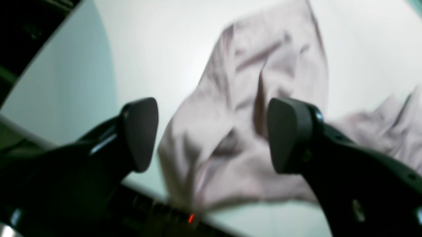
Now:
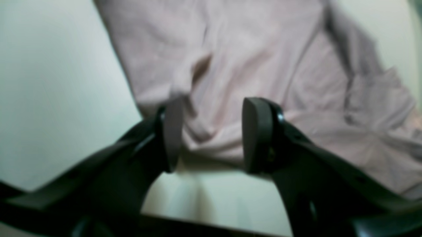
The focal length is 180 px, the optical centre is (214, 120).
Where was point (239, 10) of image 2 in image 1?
[326, 83]
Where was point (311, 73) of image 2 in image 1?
[387, 135]
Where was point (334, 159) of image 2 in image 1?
on the gripper
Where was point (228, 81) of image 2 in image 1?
hidden
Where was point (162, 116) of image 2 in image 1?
on the gripper
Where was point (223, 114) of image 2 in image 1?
hidden
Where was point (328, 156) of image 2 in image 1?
on the gripper
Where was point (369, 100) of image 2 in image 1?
out of view
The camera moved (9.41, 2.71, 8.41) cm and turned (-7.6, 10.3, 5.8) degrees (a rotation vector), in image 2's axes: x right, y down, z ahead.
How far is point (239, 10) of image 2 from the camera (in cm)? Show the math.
Same point in image 1: (326, 83)
Lens distortion: small
Without the rotation = (326, 83) rotated by (7.6, -10.3, -5.8) degrees = (283, 53)
Shift in x = 283 - 239 = 44 px
Pixels from centre = 283 - 214 = 69 px
Depth = (focal length * move right - pixels from centre * move ahead) / shift = (180 * 9.41 - 69 * 8.41) / 44 = (1693.8 - 580.29) / 44 = 1113.51 / 44 = 25.3 cm
